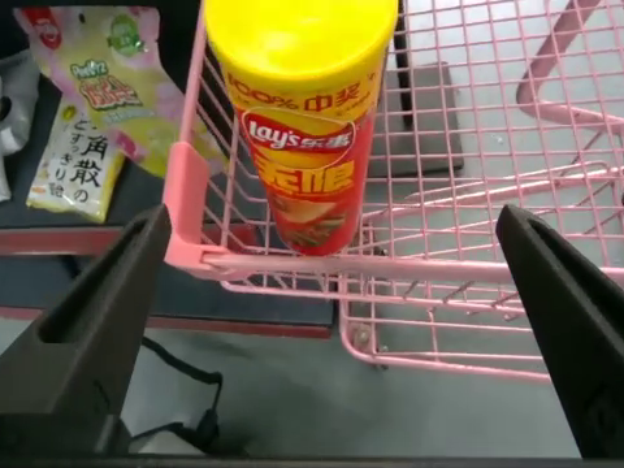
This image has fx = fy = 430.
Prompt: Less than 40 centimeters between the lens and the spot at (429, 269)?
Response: Yes.

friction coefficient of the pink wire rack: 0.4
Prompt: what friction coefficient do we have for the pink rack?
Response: 0.4

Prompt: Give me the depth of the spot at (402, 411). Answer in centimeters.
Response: That's 83.2 centimeters.

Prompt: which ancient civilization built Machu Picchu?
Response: the Inca

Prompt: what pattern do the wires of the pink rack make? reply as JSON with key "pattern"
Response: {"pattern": "grid"}

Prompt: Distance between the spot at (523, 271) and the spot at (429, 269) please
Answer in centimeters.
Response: Just about 9.3 centimeters.

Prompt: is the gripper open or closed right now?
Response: it's open

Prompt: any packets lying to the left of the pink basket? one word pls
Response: Yes

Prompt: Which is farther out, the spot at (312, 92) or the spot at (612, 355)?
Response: The farther one is the spot at (312, 92).

